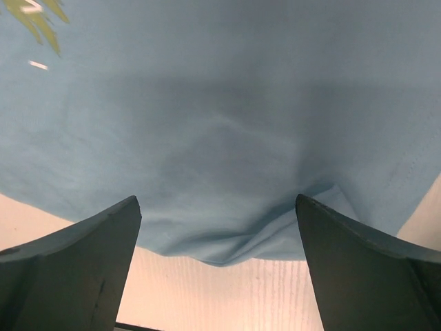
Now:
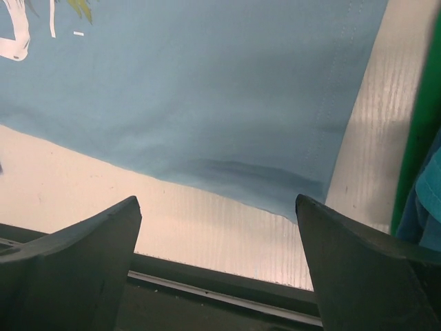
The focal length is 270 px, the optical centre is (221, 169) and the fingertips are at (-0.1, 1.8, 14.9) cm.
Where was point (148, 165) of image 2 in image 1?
[153, 240]
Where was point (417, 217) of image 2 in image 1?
out of view
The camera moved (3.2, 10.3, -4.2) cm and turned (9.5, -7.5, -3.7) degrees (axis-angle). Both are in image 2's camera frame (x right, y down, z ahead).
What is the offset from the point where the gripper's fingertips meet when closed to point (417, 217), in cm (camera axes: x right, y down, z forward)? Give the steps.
Same point in image 1: out of view, so can't triangulate
Depth ≈ 14.8 cm
Right of the camera ≈ 10.9 cm
Down from the camera ≈ 2.7 cm
From the fingertips = (right, down, depth) - fingertips = (10.9, 2.7, 14.8) - (-0.1, 1.8, 14.9) = (11.0, 0.9, -0.1) cm
Between the fingers? no
